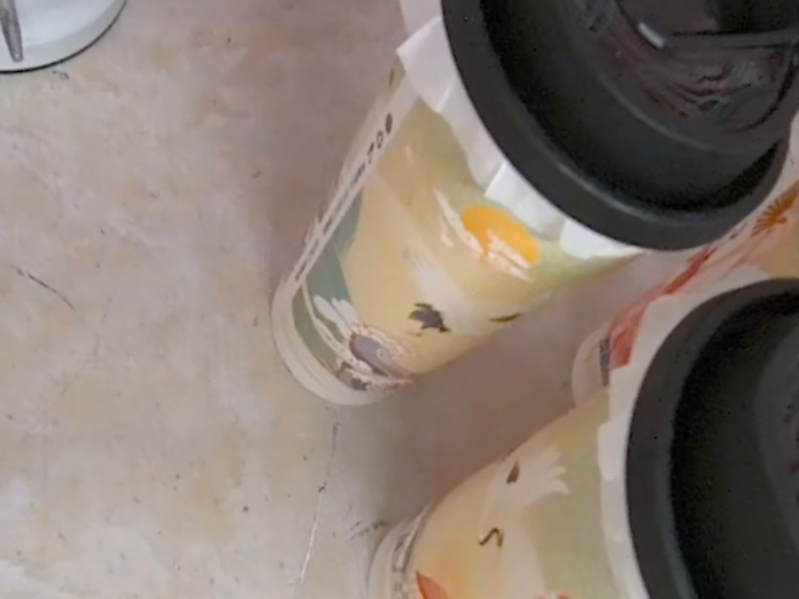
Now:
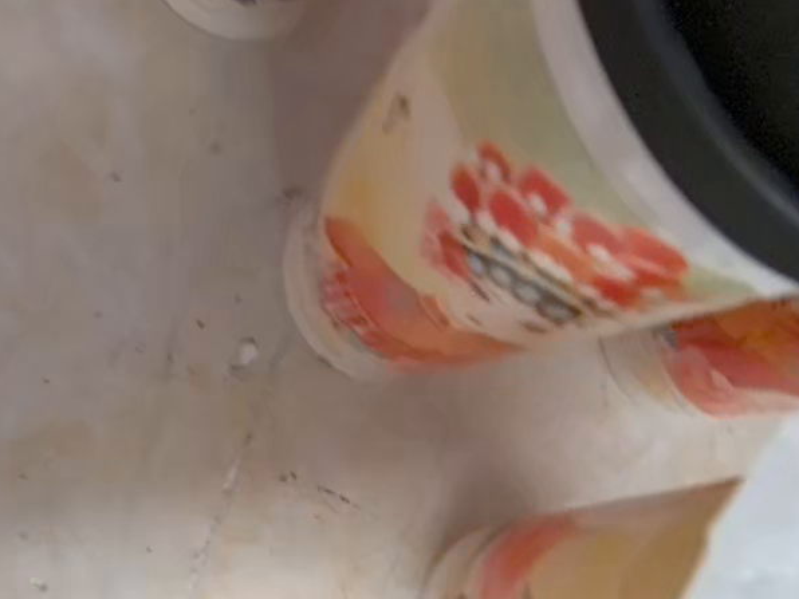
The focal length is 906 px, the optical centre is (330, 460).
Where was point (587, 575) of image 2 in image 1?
out of view
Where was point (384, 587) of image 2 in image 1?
out of view
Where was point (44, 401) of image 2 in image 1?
out of view
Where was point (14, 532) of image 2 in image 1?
out of view
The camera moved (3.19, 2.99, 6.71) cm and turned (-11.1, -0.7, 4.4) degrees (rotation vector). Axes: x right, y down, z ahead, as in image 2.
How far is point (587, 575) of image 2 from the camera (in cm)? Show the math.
Same point in image 1: out of view, so can't triangulate
Estimated depth ≈ 18.8 cm
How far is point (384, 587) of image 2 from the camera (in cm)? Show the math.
Same point in image 1: out of view, so can't triangulate
Estimated depth ≈ 26.6 cm
